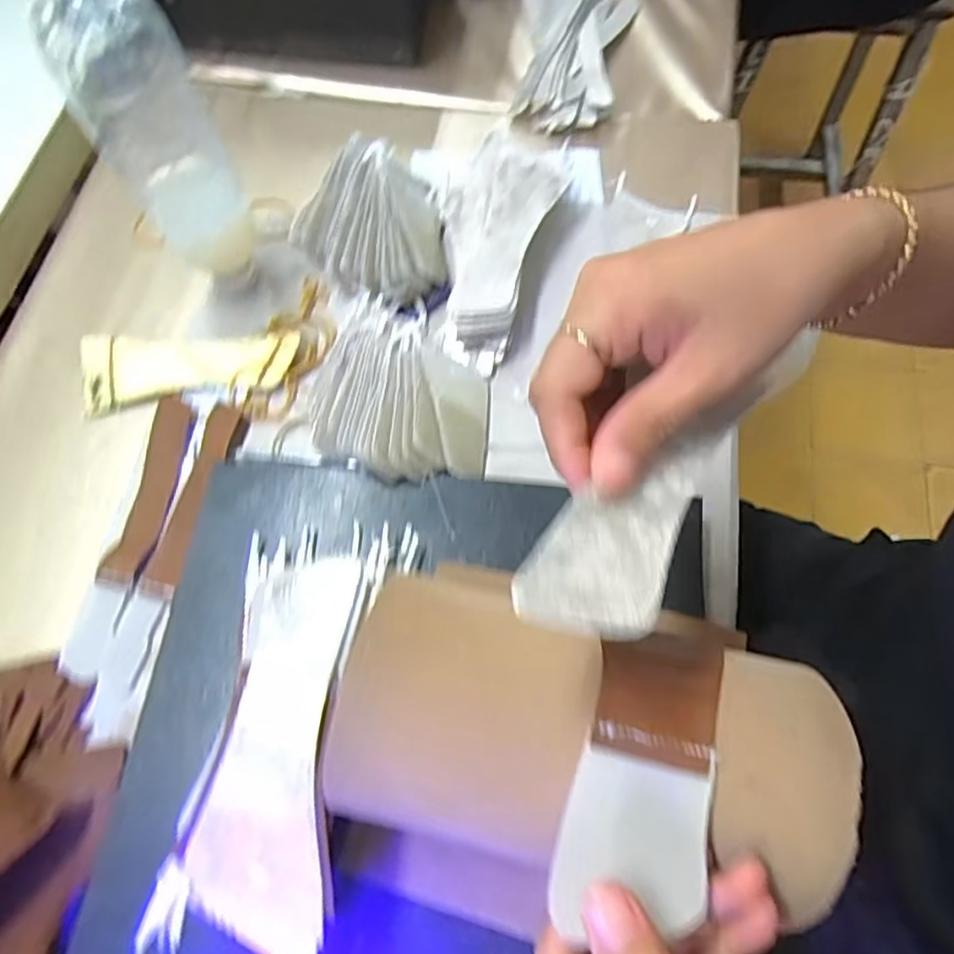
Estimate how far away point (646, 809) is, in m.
0.218
